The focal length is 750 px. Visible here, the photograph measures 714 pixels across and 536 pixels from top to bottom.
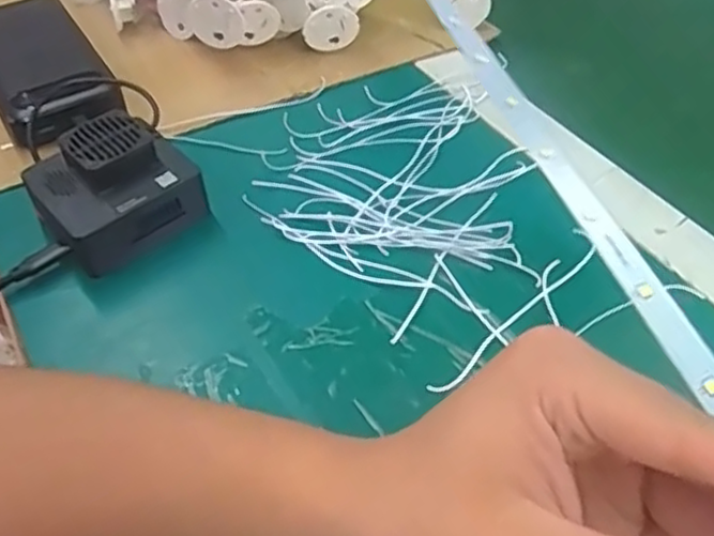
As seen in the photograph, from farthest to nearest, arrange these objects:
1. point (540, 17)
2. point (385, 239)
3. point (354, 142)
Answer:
point (540, 17) → point (354, 142) → point (385, 239)

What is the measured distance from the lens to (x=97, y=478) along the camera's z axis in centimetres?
24.2

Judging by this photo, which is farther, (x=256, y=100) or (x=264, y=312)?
(x=256, y=100)

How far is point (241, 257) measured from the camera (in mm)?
402

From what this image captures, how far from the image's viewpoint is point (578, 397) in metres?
0.187

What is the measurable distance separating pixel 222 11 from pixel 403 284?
0.226m

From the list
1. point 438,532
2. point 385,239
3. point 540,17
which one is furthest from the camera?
point 540,17

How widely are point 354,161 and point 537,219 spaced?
4.59 inches

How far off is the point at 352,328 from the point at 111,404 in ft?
0.447

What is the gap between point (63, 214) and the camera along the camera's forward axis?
1.256 ft

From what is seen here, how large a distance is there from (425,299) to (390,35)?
260 mm

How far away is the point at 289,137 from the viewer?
457 mm

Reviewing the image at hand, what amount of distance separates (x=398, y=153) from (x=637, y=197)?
14.0 cm

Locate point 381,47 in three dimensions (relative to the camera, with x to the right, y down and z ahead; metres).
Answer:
(0.018, -0.162, 0.537)

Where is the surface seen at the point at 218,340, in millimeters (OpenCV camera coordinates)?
(-67, 35, 363)

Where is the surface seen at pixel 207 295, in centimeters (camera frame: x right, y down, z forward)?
(-7.8, 1.4, 38.7)

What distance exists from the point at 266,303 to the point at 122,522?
0.154 metres

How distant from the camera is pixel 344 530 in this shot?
0.207 meters

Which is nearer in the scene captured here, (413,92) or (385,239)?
(385,239)

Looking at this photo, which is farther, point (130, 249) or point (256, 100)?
point (256, 100)

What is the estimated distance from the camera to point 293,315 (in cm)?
37.2

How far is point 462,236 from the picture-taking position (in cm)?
40.1

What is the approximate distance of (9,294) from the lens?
1.265 feet
